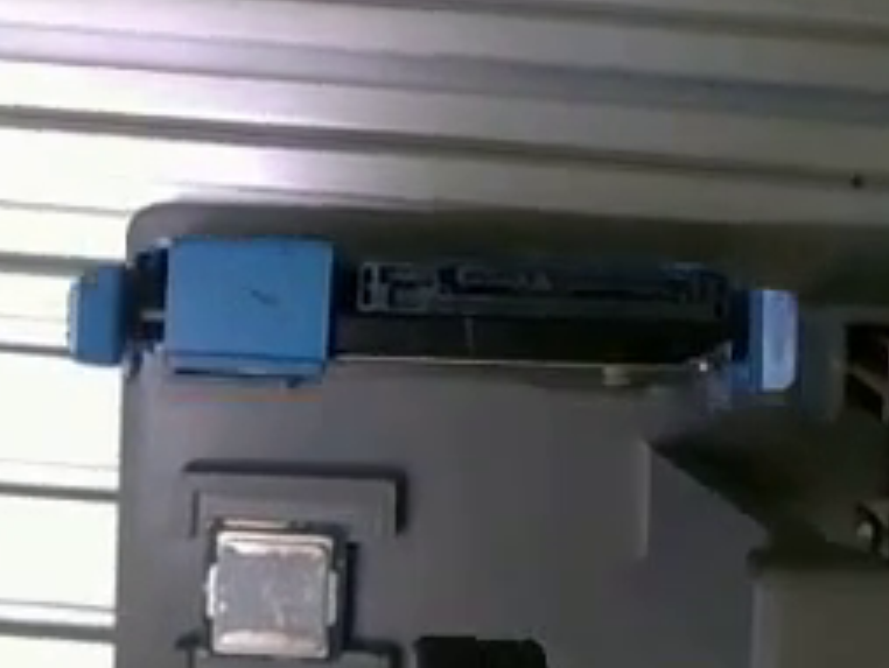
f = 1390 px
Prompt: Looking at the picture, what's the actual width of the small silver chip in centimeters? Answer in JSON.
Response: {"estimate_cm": 3.4}

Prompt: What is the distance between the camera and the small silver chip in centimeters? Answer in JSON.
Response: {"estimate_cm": 36.3}

